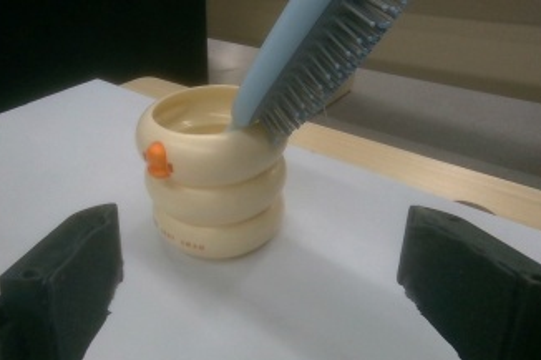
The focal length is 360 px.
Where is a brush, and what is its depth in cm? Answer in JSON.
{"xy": [326, 34], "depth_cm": 15.9}
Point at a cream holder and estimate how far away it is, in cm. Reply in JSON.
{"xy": [216, 166], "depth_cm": 21.7}
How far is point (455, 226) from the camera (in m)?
0.082
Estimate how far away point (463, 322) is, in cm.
7.6
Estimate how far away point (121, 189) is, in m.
0.347
